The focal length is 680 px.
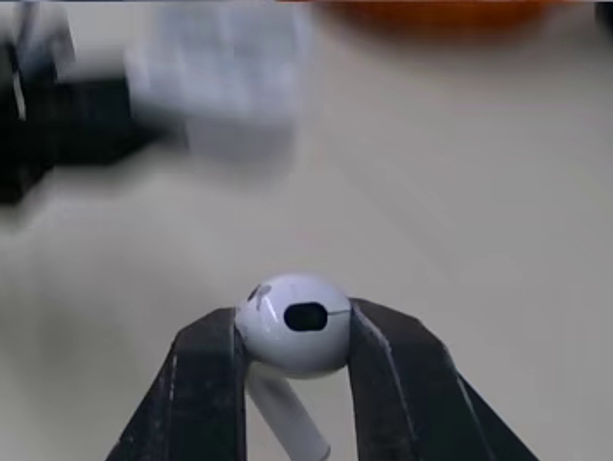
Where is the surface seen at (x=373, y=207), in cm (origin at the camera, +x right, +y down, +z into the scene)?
(4.2, -1.5, 43.7)

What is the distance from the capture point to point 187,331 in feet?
0.288

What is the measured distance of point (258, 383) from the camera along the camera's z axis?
104 millimetres

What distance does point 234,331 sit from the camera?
0.090m

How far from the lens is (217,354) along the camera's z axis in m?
0.079

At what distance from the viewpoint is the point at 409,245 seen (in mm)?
413

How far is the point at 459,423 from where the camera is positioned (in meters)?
0.069

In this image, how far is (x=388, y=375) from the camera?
0.077 metres

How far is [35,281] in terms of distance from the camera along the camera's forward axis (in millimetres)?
358

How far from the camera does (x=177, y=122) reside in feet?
0.731

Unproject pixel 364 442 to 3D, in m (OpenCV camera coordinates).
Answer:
(0.007, 0.027, 0.085)
